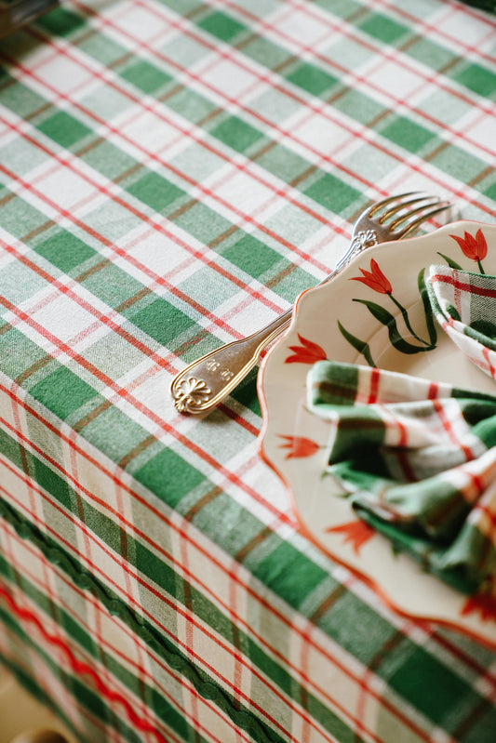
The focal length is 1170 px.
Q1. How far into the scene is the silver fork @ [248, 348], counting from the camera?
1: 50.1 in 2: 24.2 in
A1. 2

